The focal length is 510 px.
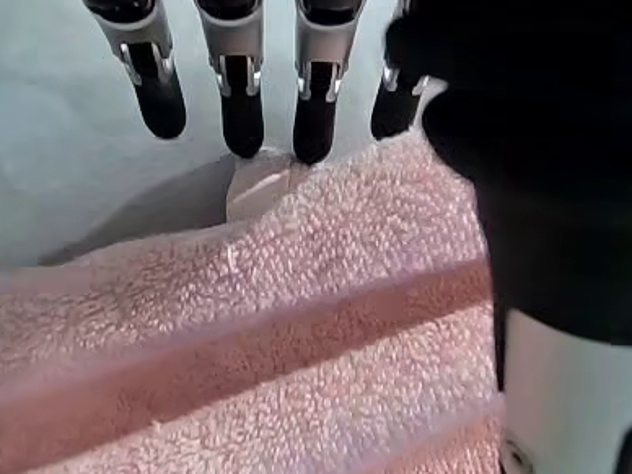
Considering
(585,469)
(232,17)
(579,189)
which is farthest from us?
(232,17)

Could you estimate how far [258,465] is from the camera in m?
0.159

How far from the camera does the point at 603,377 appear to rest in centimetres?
6.4

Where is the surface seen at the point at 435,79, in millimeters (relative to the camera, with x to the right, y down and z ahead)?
(14, -19, 62)

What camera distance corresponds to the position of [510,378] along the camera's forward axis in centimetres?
7.9

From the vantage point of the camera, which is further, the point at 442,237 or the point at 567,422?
the point at 442,237

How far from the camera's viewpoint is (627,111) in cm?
4.8

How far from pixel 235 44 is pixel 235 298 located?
77mm

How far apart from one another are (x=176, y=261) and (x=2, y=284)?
0.189 feet

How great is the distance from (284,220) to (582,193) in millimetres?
116

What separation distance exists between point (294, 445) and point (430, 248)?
76 millimetres

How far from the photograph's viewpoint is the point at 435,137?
6.4cm

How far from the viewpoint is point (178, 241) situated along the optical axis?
0.163m

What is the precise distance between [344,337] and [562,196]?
114 millimetres

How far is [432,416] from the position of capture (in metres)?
0.159

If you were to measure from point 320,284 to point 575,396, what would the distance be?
9.8 cm

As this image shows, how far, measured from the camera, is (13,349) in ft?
0.516

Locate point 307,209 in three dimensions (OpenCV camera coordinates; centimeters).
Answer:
(-0.3, -0.9, 16.2)

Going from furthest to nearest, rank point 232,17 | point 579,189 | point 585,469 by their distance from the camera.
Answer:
1. point 232,17
2. point 585,469
3. point 579,189

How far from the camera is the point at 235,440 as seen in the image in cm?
15.8

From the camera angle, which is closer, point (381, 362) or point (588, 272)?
point (588, 272)

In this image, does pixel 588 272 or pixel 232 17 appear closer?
pixel 588 272

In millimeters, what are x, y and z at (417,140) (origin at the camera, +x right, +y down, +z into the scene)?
(33, -31, 163)
